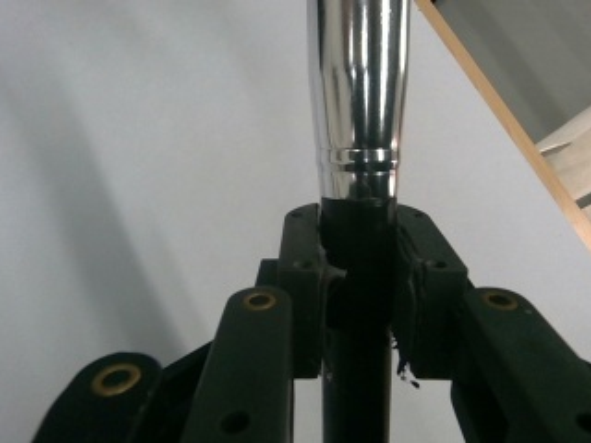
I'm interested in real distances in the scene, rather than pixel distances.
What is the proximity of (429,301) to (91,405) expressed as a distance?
0.185 ft

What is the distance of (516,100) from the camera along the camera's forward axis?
1.540 m

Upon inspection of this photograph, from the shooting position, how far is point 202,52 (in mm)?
234

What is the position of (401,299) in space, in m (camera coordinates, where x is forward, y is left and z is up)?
(0.084, -0.023, -0.017)

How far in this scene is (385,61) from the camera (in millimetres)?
79

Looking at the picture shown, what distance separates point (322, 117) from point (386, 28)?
21 mm

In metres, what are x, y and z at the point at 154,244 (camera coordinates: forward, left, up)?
(0.167, 0.057, -0.009)

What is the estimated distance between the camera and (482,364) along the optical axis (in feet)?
0.201

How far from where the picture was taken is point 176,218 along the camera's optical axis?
0.177m

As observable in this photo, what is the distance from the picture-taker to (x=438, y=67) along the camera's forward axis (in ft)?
1.221

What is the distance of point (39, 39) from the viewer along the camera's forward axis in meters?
0.188

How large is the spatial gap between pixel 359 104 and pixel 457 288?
0.041 metres

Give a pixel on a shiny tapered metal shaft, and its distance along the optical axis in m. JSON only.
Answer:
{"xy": [361, 83], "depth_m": 0.080}

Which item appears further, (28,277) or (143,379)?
(28,277)

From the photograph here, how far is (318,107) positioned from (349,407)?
0.225 ft

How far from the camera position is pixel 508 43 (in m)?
1.504

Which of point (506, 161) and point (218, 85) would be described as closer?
point (218, 85)

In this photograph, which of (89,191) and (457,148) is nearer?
(89,191)
